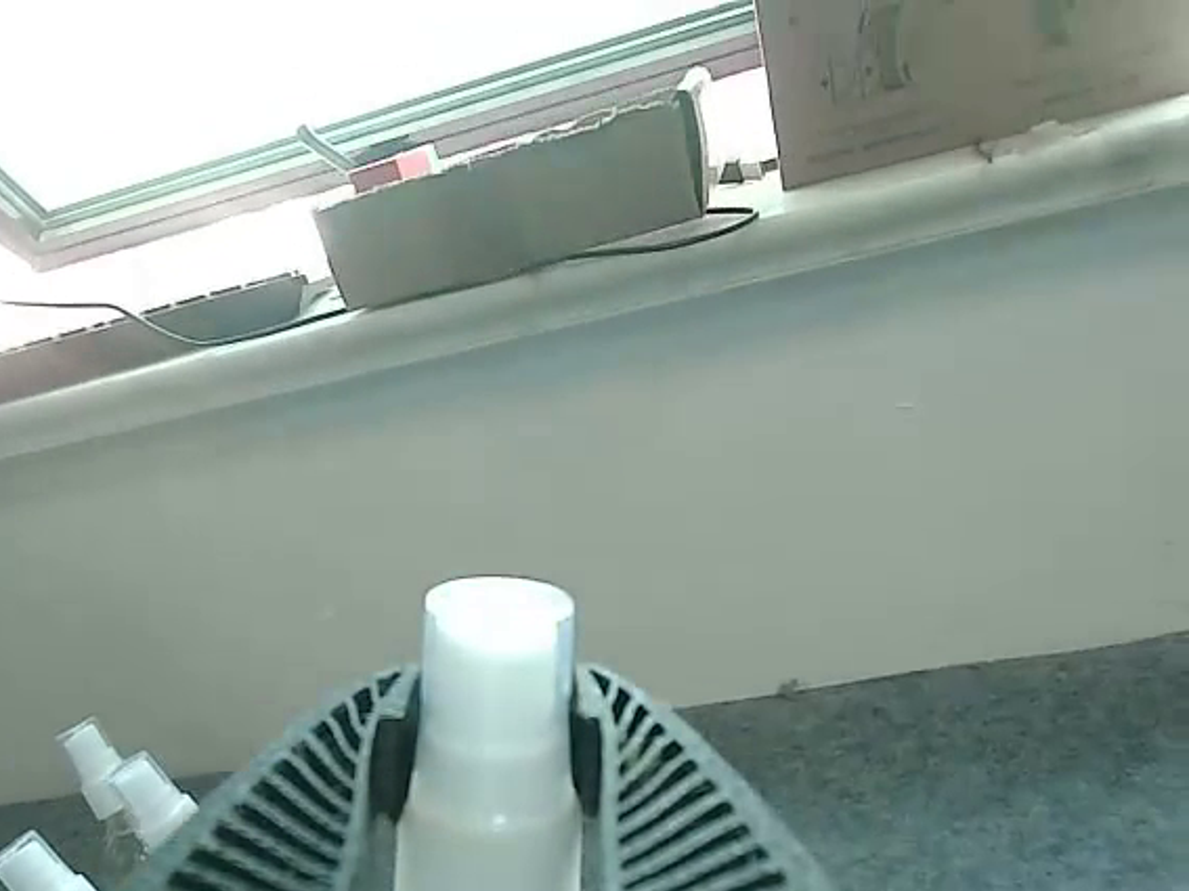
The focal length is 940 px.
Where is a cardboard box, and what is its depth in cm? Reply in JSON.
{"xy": [604, 179], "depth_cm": 40.0}
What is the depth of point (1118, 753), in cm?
42.3
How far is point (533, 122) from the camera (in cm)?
84.7
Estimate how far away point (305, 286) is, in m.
0.499
